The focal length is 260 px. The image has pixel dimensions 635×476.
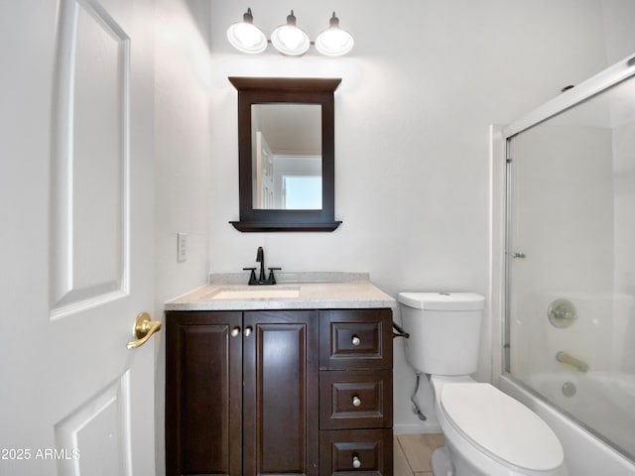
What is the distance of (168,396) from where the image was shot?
3.30 feet

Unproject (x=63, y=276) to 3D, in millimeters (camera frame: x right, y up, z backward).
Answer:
(-438, -66, -446)

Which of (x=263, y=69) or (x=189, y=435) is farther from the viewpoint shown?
(x=263, y=69)

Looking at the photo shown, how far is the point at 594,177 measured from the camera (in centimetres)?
129

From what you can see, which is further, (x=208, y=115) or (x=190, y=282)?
(x=208, y=115)

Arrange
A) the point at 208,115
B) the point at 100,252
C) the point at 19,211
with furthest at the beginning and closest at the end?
the point at 208,115, the point at 100,252, the point at 19,211

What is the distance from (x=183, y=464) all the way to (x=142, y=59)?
1.40 metres

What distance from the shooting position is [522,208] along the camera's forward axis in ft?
4.91

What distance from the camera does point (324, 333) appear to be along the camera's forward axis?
1.05 metres

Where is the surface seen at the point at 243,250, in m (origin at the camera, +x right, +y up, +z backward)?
(-0.43, -0.07, -1.52)

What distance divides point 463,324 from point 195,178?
1.55 meters

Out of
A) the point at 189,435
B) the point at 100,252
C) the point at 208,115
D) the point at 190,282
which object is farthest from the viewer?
the point at 208,115

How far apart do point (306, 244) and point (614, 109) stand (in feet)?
5.12

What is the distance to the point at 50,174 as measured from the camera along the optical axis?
0.42 metres

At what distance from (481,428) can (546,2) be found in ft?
7.73

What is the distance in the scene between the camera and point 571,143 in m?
1.34

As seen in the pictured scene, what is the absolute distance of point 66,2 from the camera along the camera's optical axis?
45 centimetres

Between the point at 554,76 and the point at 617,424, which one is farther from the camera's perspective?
the point at 554,76

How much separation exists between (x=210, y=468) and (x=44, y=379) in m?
0.93

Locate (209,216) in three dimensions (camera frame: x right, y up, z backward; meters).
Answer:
(-0.62, 0.12, -1.49)

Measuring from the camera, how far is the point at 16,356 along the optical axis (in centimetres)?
37

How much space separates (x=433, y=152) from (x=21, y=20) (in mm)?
1636

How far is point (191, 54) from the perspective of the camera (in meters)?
1.26
